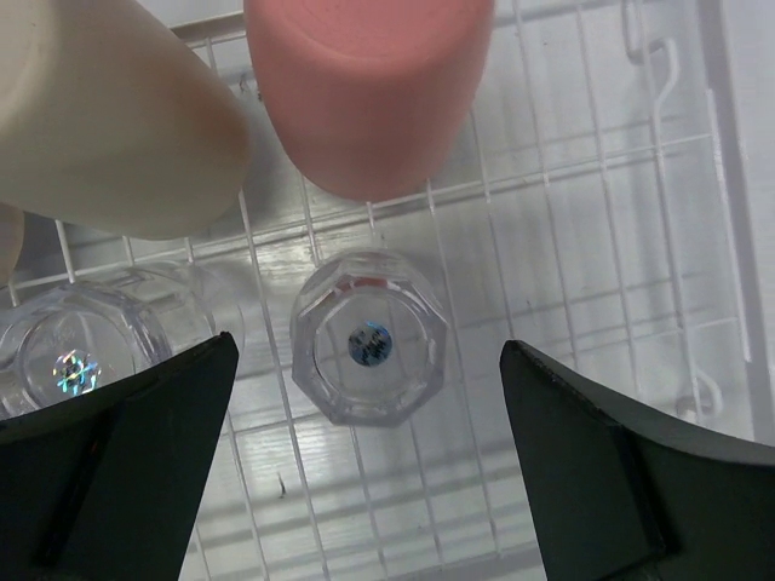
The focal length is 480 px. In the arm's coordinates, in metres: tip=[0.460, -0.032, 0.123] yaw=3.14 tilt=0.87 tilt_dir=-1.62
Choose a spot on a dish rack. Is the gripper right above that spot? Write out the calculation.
Dish rack: pixel (579, 229)
Going straight down, the gripper lands at: (365, 324)
Offset right in the image ≈ 0.115 m
Offset up in the image ≈ 0.053 m
Image right, in the arm's axes = (cos(yaw), sin(yaw)) = (cos(3.14), sin(3.14)) = (-1.000, 0.002)
Image up, in the arm's axes = (-sin(yaw), cos(yaw)) = (-0.002, -1.000)
Move = offset right * image right + offset up * image up = 0.115 * (-1.000, 0.002) + 0.053 * (-0.002, -1.000) = (-0.115, -0.053) m
New position = tip + move = (0.460, -0.032) + (-0.115, -0.053) = (0.345, -0.085) m
Distance to move = sqrt((-0.115)^2 + (-0.053)^2) = 0.127 m
Lined up (within 0.02 m)? 0.127 >= 0.02, so no
